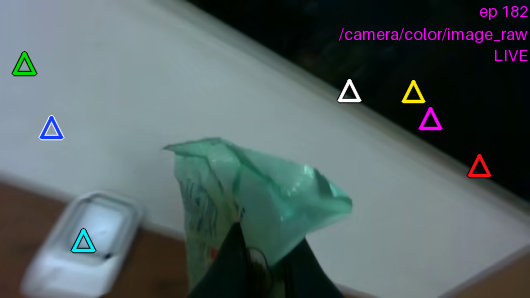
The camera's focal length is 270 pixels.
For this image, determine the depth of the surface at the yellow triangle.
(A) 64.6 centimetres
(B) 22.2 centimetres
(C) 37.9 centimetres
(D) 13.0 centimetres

C

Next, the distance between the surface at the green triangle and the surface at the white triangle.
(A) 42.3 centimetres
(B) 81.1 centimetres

A

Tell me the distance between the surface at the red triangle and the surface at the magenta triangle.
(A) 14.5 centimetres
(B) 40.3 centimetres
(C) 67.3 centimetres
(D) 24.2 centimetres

A

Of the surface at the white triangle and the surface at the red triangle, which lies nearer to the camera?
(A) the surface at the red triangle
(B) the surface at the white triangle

B

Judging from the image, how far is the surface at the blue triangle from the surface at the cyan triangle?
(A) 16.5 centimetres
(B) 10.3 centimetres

A

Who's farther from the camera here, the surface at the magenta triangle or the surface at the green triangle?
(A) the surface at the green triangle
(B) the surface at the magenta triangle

B

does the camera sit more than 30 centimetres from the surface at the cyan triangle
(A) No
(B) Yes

B

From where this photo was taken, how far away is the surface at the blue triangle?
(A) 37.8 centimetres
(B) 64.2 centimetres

A

